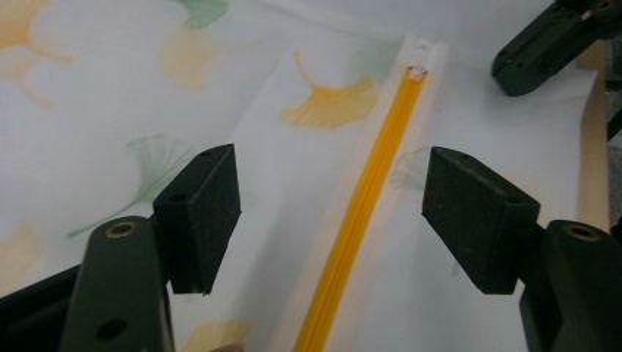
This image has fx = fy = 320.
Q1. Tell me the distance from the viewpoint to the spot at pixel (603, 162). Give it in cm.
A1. That's 16.6 cm.

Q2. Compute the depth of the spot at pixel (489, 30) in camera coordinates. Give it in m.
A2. I'd say 0.214 m.

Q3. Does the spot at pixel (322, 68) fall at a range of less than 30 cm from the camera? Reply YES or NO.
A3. YES

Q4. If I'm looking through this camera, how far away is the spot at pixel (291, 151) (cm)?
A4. It's about 15.8 cm away.

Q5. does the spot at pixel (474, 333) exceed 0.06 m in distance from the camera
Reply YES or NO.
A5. YES

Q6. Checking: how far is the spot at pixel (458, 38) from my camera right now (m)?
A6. 0.208 m from the camera.

